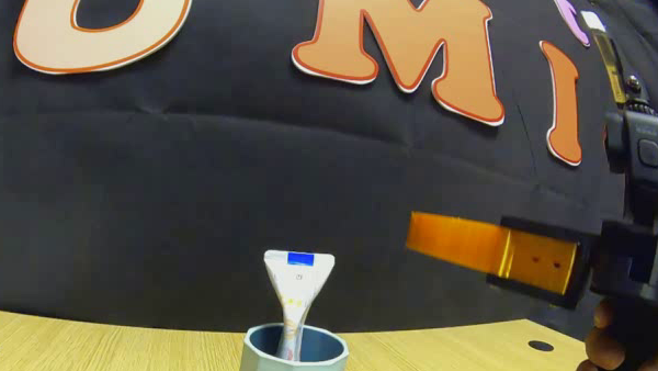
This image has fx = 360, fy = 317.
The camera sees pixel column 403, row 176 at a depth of 53.1 cm.
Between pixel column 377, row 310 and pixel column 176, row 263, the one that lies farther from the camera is pixel column 377, row 310.
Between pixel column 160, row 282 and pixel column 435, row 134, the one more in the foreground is pixel column 160, row 282.
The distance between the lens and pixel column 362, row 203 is 51.1 cm.
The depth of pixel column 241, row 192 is 44.8 cm.
